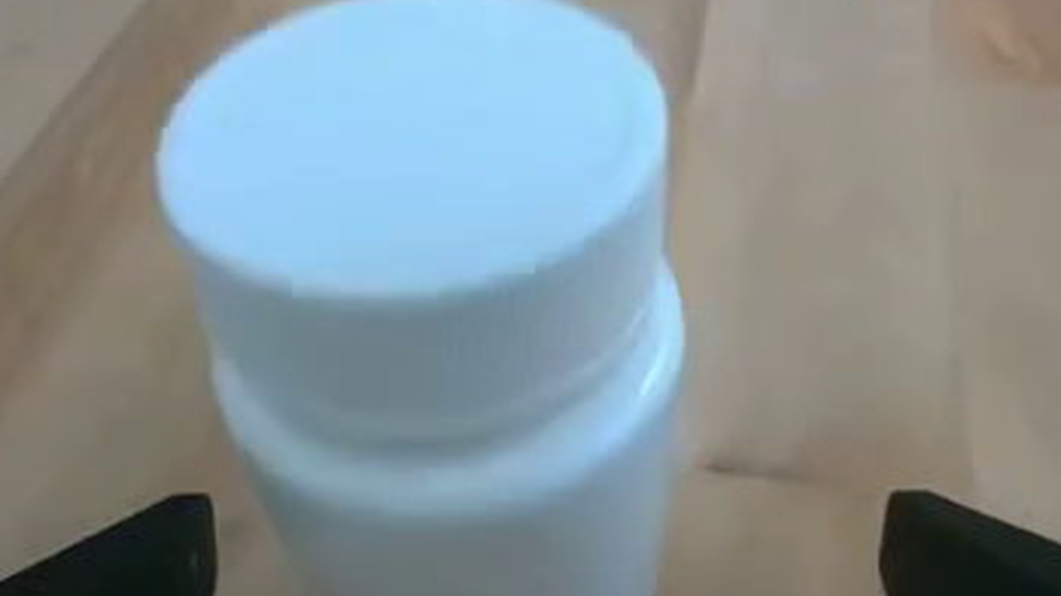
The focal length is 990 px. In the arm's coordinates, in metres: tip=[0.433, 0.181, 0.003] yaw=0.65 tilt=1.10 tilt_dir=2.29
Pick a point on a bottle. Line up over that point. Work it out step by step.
Bottle: pixel (427, 354)
Where the gripper would land: (577, 543)
Error right in the picture ~ -0.007 m
Error up in the picture ~ -0.017 m (measured in the arm's xy plane; from this camera angle, the point appears above the landing spot)
Picture right, in the arm's axes = (cos(yaw), sin(yaw)) = (cos(0.65), sin(0.65)) = (0.796, 0.605)
Picture up, in the arm's axes = (-sin(yaw), cos(yaw)) = (-0.605, 0.796)
Move = error right * picture right + error up * picture up = -0.007 * (0.796, 0.605) + (-0.017) * (-0.605, 0.796) = (0.005, -0.018) m
Target = tip + move = (0.433, 0.181) + (0.005, -0.018) = (0.438, 0.163) m
Distance to move = sqrt(0.005**2 + (-0.018)**2) = 0.019 m
Lined up already (within 0.02 m)? 0.019 < 0.02, so yes
